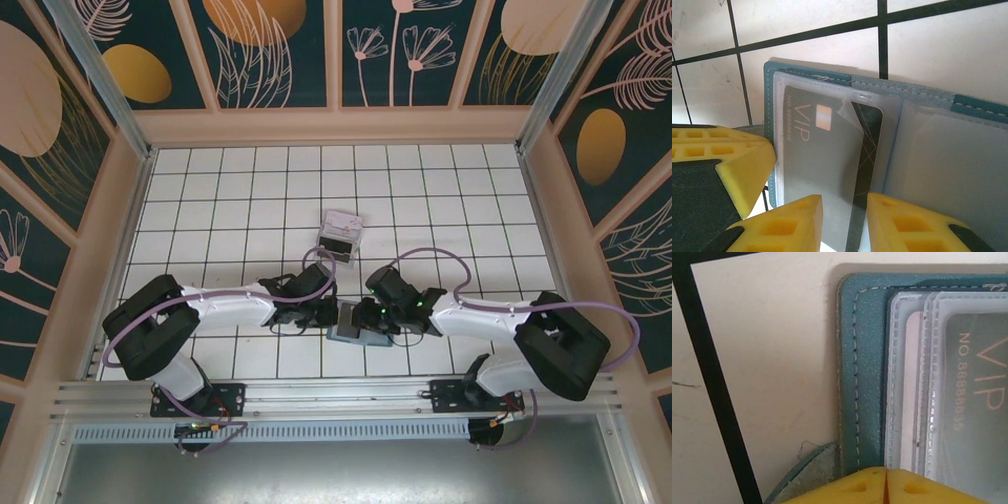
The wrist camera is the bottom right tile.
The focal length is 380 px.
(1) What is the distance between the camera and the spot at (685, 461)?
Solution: 3.3 inches
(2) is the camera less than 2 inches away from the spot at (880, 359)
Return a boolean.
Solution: false
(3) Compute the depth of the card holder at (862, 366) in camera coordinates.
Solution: 3.4 inches
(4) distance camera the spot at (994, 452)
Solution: 4.0 inches
